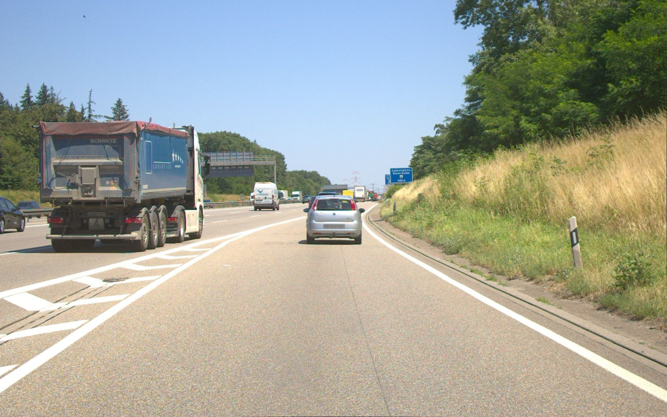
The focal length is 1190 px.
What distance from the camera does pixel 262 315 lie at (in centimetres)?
1401

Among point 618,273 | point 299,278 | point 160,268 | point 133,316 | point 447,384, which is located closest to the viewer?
point 447,384

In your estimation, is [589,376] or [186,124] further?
[186,124]

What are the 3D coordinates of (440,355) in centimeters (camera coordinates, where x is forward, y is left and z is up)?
(1083, -100, -137)

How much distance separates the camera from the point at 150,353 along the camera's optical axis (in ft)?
35.8

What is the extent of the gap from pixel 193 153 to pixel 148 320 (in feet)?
83.5

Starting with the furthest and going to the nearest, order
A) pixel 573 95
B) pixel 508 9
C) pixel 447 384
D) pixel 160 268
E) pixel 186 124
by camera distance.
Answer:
1. pixel 508 9
2. pixel 573 95
3. pixel 186 124
4. pixel 160 268
5. pixel 447 384

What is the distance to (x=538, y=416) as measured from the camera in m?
7.93

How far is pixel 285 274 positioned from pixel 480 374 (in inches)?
427

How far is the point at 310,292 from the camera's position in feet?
55.4

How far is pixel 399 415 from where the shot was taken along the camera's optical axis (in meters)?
7.82

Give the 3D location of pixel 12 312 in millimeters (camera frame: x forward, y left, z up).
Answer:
(14269, 3819, -1291)

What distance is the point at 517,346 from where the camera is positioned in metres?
11.4

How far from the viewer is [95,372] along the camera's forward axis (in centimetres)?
978

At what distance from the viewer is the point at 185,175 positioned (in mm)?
35353

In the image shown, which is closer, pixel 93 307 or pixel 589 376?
pixel 589 376

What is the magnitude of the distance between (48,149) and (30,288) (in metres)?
12.0

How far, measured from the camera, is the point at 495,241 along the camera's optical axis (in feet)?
88.1

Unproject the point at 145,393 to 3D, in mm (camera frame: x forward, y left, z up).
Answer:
(8790, 1370, -1389)

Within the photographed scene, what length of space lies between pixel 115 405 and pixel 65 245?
21946 millimetres

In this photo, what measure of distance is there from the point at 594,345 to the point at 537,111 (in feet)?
138

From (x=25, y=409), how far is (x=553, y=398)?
12.2 ft
